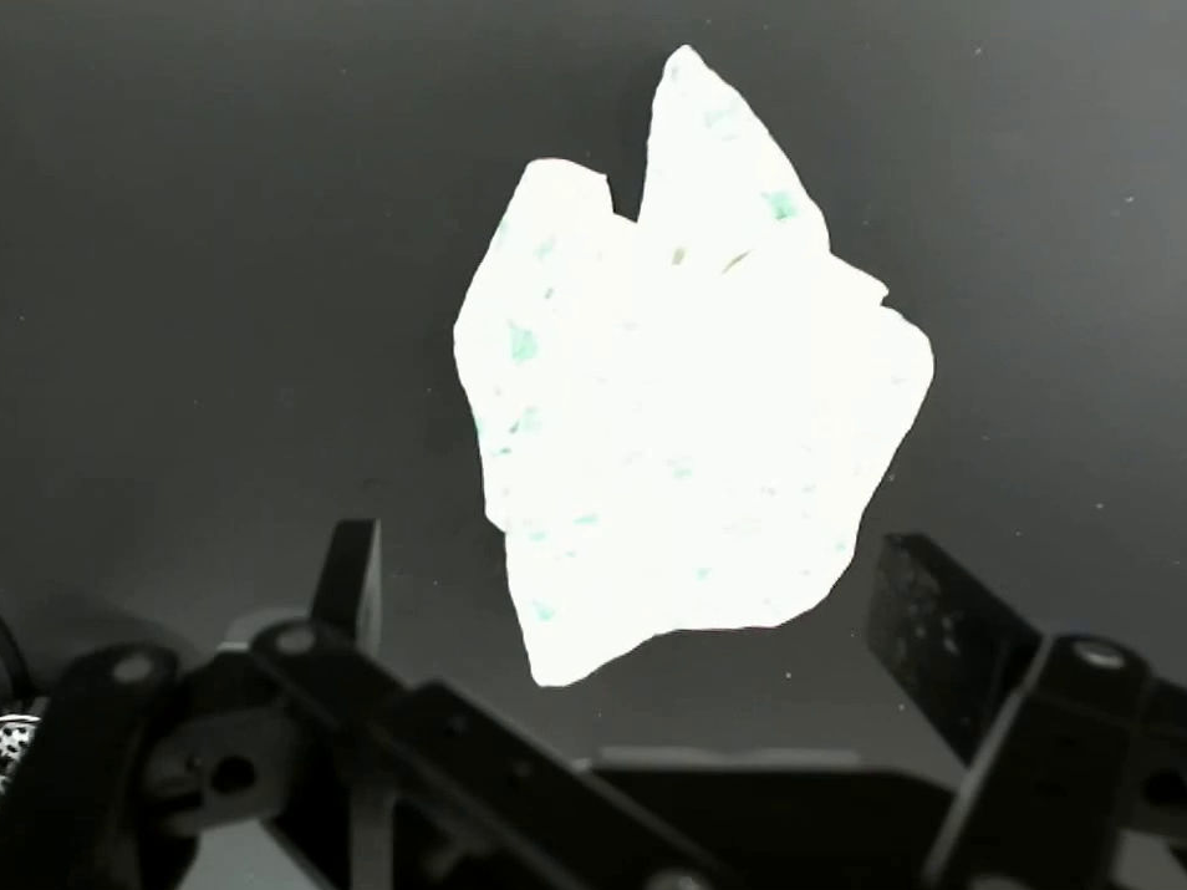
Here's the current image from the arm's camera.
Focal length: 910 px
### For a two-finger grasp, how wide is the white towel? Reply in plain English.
Probably around 15.9 centimeters.

